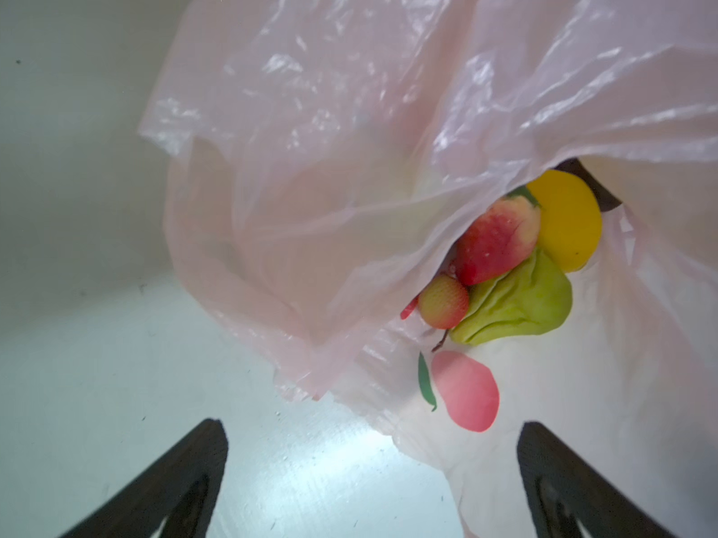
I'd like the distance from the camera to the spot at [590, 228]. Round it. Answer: 0.23m
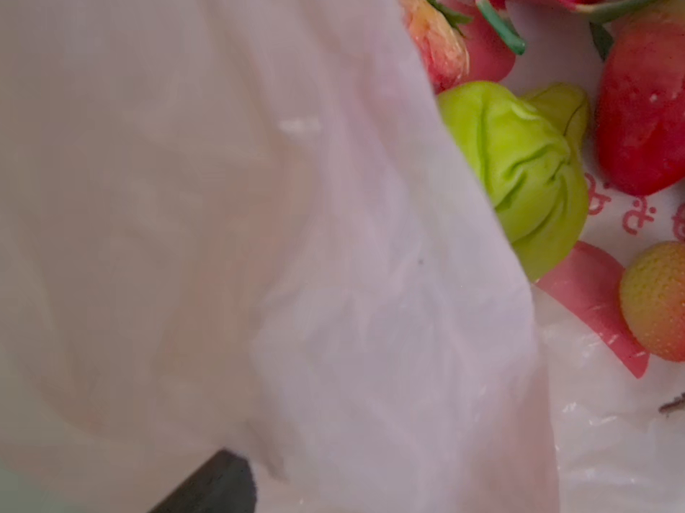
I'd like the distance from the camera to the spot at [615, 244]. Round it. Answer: 0.18m
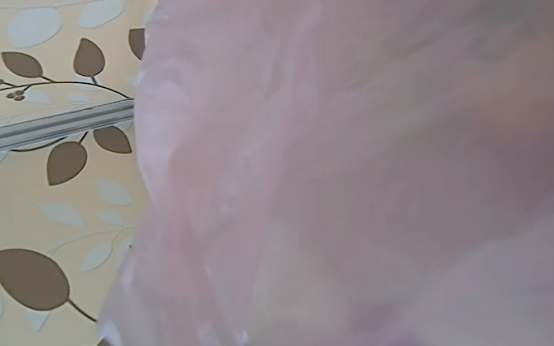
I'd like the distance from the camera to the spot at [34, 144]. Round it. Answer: 0.74m
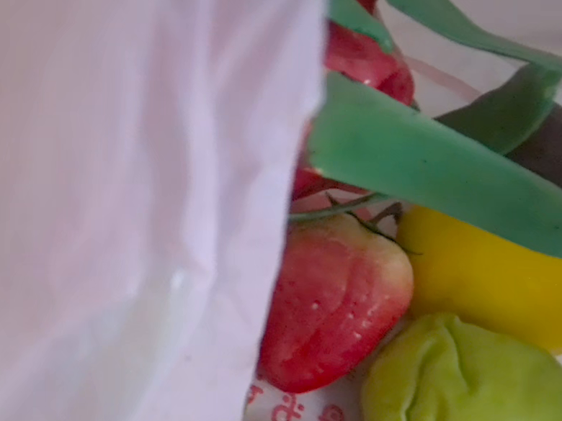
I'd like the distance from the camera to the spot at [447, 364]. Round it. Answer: 0.18m
